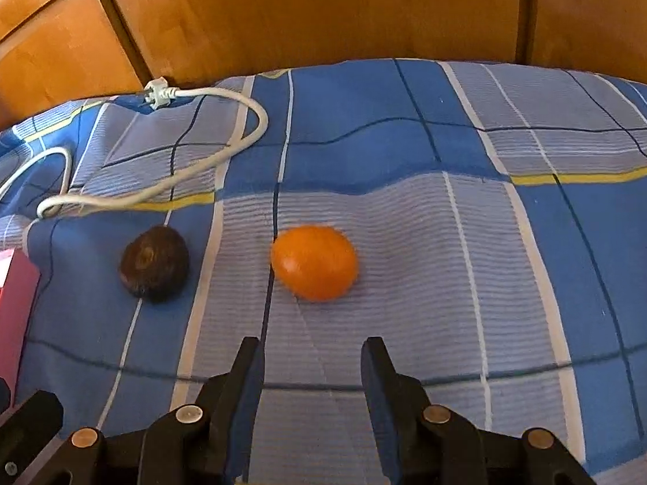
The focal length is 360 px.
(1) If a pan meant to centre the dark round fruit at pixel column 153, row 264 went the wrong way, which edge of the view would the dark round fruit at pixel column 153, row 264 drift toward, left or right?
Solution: left
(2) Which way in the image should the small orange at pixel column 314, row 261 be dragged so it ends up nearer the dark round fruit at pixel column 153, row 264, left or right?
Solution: left
